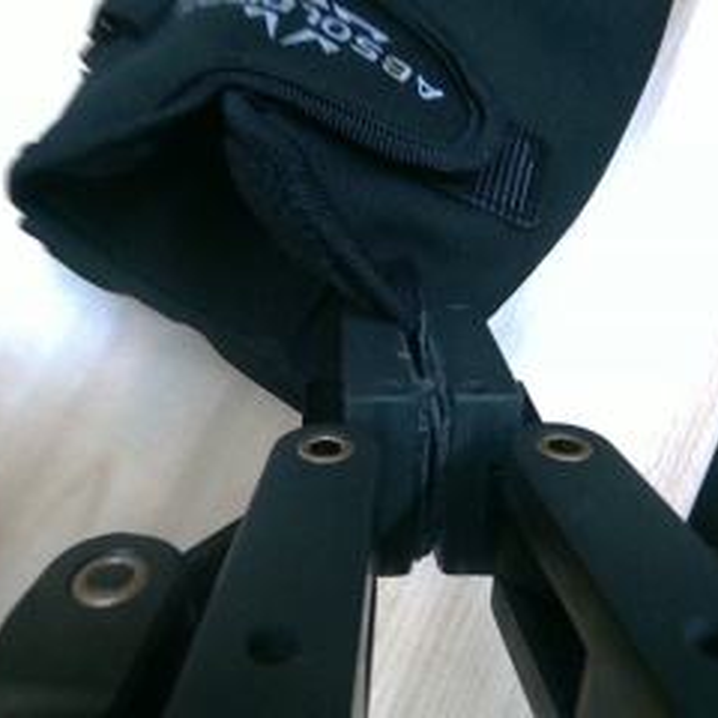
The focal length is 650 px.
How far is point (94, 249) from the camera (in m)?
0.12
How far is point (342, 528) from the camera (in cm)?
6.5
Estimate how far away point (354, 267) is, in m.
0.10
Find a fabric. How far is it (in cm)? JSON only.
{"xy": [312, 157], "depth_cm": 10.0}
